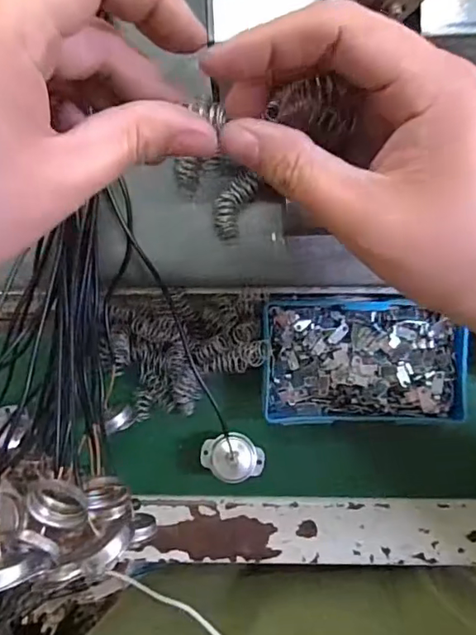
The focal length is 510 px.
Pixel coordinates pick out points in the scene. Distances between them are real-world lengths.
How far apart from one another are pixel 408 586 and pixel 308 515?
78 mm

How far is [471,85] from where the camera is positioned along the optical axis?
152 millimetres

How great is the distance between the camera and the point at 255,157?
175 millimetres

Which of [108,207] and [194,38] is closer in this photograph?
[194,38]

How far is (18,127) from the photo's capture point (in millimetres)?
135

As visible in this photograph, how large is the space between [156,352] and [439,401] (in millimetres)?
168

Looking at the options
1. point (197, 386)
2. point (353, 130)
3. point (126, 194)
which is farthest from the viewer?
point (197, 386)

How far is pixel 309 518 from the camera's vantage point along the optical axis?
1.051ft

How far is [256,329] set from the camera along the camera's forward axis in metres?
0.29

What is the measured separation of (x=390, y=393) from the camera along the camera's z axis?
30.7 cm

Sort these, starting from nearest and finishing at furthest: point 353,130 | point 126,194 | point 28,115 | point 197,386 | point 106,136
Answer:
1. point 28,115
2. point 106,136
3. point 353,130
4. point 126,194
5. point 197,386

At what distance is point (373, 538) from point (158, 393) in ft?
0.52

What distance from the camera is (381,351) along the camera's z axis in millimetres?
312

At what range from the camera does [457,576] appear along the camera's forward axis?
0.35 meters

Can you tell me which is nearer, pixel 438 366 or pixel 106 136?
pixel 106 136

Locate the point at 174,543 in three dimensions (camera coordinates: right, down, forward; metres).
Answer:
(-0.040, 0.141, 0.321)

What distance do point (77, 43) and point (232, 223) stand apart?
0.14 meters

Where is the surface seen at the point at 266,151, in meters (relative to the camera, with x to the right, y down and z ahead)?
(0.010, -0.056, 0.173)

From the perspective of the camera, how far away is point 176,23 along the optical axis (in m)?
0.15

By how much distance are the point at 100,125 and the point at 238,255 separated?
0.471ft

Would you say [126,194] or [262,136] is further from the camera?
[126,194]

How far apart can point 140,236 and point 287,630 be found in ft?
0.81

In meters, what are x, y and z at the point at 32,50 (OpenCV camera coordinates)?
(-0.053, -0.069, 0.129)
